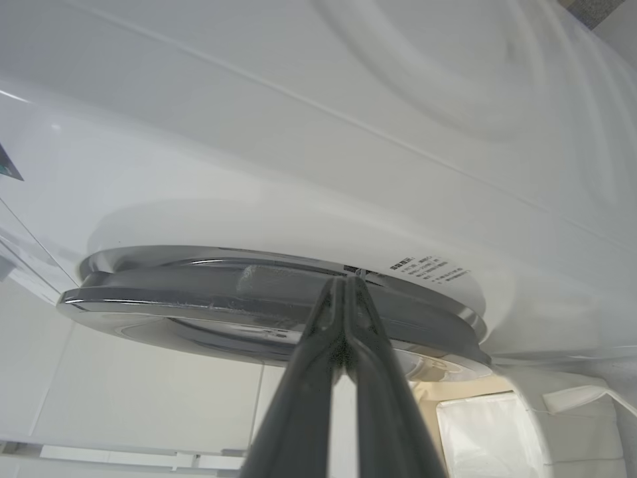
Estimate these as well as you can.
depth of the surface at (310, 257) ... 23 cm
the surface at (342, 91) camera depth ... 21 cm
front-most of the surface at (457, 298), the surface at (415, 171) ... The surface at (415, 171)
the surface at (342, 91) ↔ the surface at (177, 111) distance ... 10 cm
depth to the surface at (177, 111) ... 16 cm
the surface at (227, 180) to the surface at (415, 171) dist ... 11 cm
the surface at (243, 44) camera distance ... 19 cm
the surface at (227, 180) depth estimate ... 18 cm
